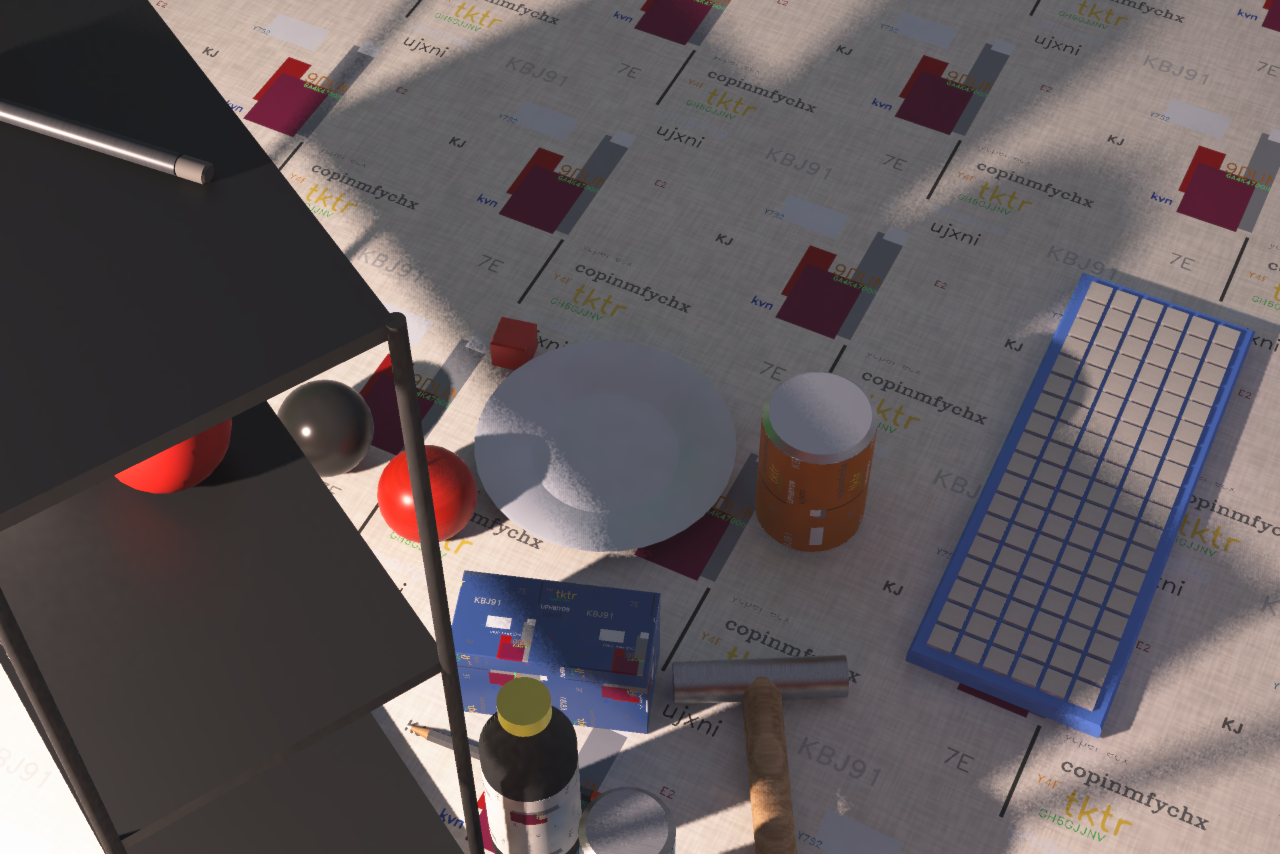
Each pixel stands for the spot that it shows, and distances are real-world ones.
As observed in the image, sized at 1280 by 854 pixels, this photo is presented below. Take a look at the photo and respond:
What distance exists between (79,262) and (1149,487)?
0.809 m

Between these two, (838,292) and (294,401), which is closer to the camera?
(294,401)

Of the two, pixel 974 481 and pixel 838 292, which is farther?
pixel 838 292

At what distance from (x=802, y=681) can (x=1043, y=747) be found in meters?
0.157

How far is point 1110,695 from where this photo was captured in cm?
127.9

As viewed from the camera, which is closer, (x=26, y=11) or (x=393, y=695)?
(x=26, y=11)

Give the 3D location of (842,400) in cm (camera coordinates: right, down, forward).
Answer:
(13.0, -1.7, 129.9)

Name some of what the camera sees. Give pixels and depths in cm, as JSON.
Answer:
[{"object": "hammer", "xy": [764, 724], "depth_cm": 125.4}, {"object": "can", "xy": [815, 460], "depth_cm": 127.4}]

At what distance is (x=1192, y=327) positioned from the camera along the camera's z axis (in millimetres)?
1455

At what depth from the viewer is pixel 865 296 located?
1.495 meters

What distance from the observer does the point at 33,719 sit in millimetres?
1275

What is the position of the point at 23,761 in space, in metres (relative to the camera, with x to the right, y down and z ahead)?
(-0.386, 0.209, 1.268)

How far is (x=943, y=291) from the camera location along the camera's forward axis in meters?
1.498

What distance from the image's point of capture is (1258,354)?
4.796 feet

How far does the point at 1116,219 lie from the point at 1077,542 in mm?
314

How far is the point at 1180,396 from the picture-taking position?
1.421 m

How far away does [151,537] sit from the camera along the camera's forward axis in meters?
1.045

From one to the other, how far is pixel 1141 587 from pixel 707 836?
0.334 metres
